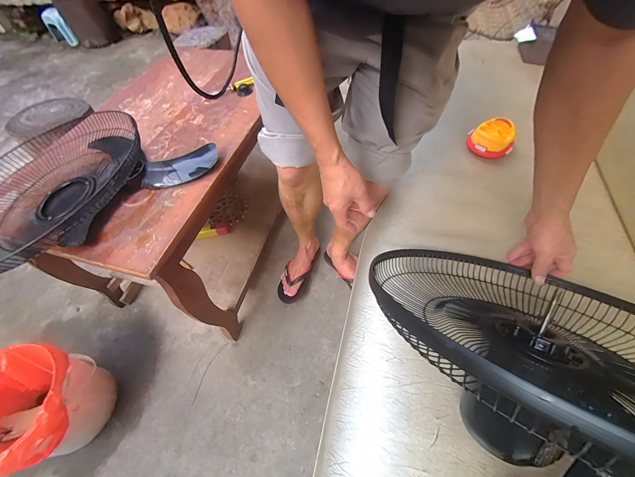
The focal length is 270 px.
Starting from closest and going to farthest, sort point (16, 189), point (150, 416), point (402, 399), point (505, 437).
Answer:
point (505, 437)
point (402, 399)
point (16, 189)
point (150, 416)

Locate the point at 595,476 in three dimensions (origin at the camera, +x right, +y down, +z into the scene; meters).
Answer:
(0.279, 0.239, 0.269)

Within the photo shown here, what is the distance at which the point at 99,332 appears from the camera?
3.082ft

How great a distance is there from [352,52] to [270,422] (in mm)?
899

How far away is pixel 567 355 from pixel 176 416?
3.043ft

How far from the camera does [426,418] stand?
1.339 feet

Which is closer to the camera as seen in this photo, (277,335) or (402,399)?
(402,399)

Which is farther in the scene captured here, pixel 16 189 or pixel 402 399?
pixel 16 189

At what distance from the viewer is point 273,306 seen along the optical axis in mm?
934

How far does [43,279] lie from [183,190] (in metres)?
1.022

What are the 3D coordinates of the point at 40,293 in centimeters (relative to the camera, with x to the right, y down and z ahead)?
(-110.0, 21.7, 106.4)

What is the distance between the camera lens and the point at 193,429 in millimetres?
764

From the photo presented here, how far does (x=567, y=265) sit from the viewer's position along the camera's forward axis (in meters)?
0.485

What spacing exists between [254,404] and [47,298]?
3.081 feet

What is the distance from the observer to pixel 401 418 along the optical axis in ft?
1.348

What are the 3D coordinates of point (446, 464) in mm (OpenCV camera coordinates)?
(182, 317, 378)

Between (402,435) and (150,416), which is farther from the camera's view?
(150,416)

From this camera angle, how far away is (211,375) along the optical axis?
0.834m

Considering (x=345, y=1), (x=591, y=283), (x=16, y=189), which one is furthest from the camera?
(x=16, y=189)

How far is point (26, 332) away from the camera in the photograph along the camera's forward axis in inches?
38.36

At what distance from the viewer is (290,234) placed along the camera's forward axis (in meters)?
1.109

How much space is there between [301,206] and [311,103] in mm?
383

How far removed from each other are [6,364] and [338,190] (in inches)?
37.83
